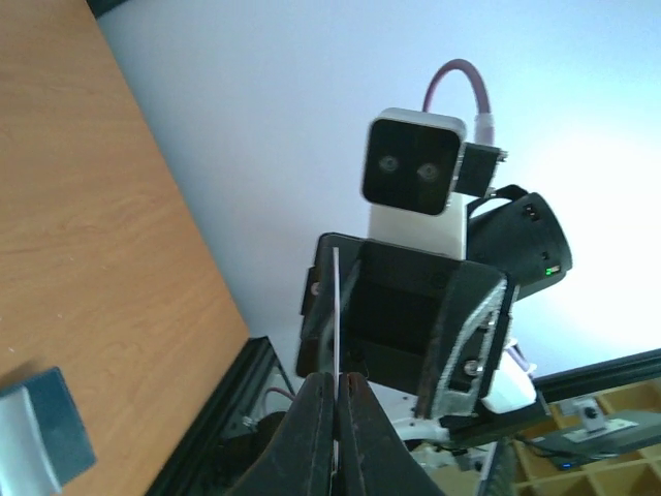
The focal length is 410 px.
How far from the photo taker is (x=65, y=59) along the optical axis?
602mm

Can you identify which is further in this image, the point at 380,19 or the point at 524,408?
the point at 380,19

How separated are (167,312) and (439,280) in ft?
1.75

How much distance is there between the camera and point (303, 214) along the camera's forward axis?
80.8 cm

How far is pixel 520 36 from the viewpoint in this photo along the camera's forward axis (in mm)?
678

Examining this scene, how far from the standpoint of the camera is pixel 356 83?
0.73 metres

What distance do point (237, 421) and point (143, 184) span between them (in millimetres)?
423

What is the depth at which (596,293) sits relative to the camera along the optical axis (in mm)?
786

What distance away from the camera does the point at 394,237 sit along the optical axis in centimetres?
20.8

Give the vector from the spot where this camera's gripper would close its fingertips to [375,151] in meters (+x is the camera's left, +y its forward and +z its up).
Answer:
(-0.021, 0.088, 0.079)

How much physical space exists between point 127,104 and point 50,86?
161mm

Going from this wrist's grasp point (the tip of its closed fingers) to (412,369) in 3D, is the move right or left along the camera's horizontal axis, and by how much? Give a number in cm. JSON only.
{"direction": "right", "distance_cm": 3.9}

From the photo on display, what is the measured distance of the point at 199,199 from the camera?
82.4 centimetres

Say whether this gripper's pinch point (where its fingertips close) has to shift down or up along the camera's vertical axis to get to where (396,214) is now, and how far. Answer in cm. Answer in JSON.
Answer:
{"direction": "up", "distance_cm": 5.2}

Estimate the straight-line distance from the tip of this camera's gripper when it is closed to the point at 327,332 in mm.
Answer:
45

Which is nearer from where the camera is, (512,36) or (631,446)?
(631,446)

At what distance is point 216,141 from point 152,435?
52.8 cm

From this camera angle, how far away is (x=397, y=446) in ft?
0.20

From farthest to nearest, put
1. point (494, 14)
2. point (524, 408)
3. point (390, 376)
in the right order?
1. point (494, 14)
2. point (524, 408)
3. point (390, 376)

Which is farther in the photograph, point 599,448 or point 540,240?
point 599,448

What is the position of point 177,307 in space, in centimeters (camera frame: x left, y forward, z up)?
(24.0, 64.5, -9.3)

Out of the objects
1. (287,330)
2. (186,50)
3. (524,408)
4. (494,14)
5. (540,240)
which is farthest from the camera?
(287,330)

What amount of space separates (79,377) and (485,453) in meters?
0.65

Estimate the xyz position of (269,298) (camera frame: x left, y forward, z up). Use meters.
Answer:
(0.125, 0.869, -0.105)

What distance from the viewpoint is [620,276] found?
2.524 ft

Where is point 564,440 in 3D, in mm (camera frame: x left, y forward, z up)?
(-381, 642, -307)

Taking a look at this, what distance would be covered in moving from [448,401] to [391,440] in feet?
0.34
